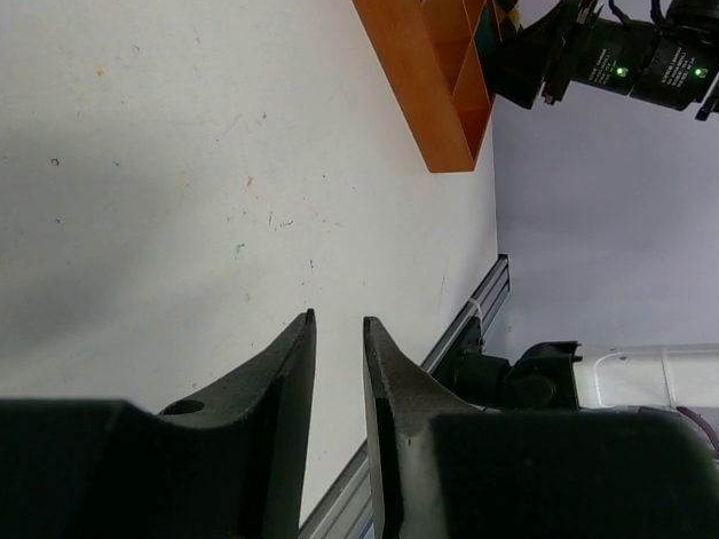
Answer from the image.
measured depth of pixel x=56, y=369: 17.8 centimetres.
